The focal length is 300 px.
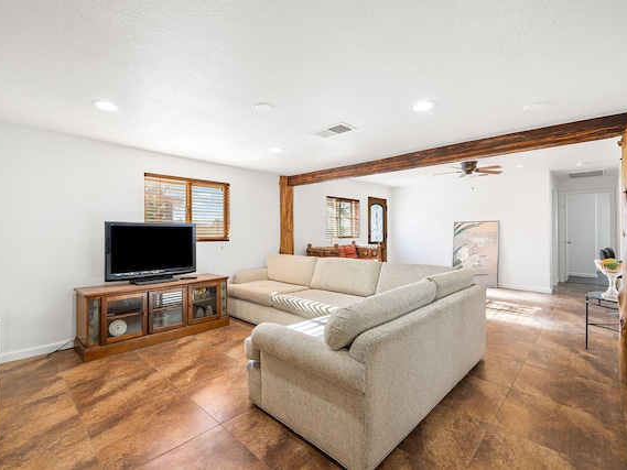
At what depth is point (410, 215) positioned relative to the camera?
8354 millimetres

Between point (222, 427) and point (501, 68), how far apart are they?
9.98 feet

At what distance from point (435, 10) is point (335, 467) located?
2444 mm

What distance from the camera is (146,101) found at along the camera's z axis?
2.45 meters

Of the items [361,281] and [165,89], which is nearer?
[165,89]

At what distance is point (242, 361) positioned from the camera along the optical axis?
3.02 m

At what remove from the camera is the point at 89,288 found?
325 centimetres

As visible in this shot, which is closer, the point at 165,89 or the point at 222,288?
the point at 165,89

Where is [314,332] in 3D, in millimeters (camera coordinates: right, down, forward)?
(4, 767, 2346)

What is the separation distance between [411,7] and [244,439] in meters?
2.60

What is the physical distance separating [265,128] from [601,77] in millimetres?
2694

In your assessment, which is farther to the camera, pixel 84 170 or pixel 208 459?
pixel 84 170

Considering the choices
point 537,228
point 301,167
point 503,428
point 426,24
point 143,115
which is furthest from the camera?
point 537,228

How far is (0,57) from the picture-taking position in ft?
5.90

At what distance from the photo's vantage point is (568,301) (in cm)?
554

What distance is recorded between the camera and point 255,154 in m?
4.15

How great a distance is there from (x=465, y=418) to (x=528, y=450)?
37 centimetres

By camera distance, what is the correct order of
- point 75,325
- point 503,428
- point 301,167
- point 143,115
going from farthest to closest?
point 301,167, point 75,325, point 143,115, point 503,428

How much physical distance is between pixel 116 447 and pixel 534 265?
739 cm

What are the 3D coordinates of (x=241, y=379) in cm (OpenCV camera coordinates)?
(-65, 130, 267)

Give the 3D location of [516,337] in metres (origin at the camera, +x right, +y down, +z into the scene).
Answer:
(2.45, 1.24, 3.73)

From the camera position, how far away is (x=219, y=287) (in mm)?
4103

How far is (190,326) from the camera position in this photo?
12.4 ft
